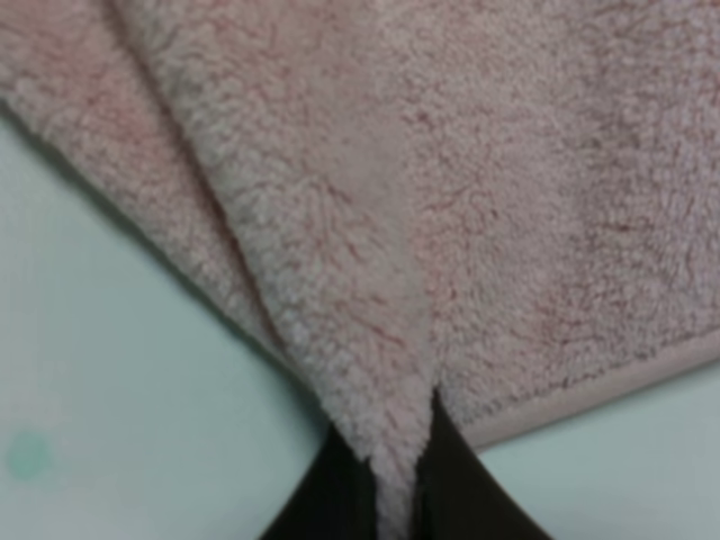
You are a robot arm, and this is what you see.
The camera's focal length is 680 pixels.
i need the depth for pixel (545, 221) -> 11.6cm
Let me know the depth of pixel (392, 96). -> 11.2cm
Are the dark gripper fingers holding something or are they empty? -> The gripper fingers are holding a portion of the cloth.
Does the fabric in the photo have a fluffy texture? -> Yes, it does.
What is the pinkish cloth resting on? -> A pale, bluish-green surface.
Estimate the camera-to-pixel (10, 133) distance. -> 10.8cm
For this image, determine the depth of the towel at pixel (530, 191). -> 11.6cm
